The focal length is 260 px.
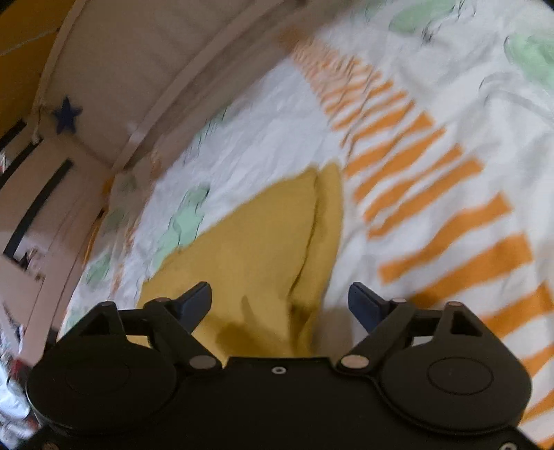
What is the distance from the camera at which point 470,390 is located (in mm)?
37

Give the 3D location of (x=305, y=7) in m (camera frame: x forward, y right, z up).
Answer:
(0.720, 0.099, 0.850)

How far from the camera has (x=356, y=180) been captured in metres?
0.200

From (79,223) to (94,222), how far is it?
0.301 ft

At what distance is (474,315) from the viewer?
0.068 meters

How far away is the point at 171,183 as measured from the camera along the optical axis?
0.764 metres

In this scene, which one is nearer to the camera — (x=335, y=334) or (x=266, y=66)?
(x=335, y=334)

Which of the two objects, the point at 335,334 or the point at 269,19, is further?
the point at 269,19

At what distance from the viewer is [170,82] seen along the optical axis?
99.3 centimetres

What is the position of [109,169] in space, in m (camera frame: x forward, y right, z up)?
(1.295, -1.042, 0.356)

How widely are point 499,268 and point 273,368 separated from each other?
11.4 cm

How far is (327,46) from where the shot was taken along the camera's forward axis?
1.468 feet

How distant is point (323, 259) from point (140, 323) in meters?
0.124

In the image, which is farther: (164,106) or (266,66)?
(164,106)

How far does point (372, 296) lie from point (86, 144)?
170.8 cm

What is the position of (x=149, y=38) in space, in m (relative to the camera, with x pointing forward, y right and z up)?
(0.813, -0.586, 0.850)

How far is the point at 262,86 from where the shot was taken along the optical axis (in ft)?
1.984

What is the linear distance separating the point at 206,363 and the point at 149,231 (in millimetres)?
711

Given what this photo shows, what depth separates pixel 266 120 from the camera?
42.6 cm

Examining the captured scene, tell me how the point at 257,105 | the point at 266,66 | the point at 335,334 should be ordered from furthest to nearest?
the point at 266,66, the point at 257,105, the point at 335,334

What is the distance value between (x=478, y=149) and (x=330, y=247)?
0.125 meters

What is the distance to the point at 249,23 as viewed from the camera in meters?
0.787

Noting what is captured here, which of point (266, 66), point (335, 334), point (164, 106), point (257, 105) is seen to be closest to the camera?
point (335, 334)
